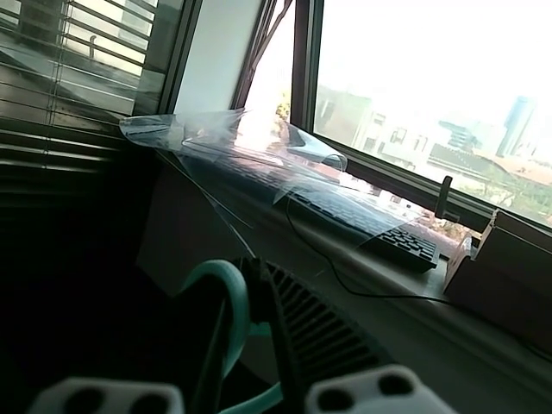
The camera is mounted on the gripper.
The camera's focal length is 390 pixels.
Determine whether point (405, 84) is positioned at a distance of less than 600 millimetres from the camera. no
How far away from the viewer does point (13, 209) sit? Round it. I'd say 60 centimetres.
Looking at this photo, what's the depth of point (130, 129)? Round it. 60 centimetres.
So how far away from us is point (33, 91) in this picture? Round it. It's about 56 centimetres away.
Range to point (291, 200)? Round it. Estimated at 53 centimetres.
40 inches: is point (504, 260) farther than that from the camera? no
